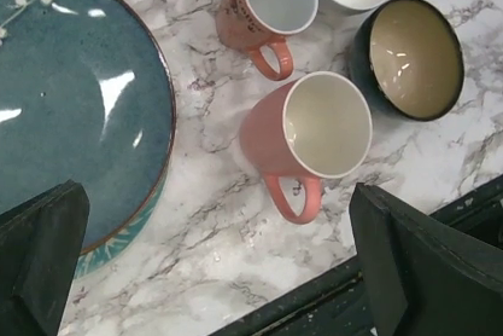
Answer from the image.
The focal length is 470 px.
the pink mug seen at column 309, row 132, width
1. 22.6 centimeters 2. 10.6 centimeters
2. 10.6 centimeters
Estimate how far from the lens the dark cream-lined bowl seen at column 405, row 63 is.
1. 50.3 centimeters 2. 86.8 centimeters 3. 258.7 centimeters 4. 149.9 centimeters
1. 50.3 centimeters
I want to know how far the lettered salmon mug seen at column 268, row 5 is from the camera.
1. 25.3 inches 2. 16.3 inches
2. 16.3 inches
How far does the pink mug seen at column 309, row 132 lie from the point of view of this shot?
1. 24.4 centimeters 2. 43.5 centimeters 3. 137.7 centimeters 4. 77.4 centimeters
2. 43.5 centimeters
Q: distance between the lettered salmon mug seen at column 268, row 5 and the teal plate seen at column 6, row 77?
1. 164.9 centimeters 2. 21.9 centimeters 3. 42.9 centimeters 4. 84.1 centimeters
2. 21.9 centimeters
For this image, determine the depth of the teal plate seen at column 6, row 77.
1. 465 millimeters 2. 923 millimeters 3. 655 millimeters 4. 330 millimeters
4. 330 millimeters
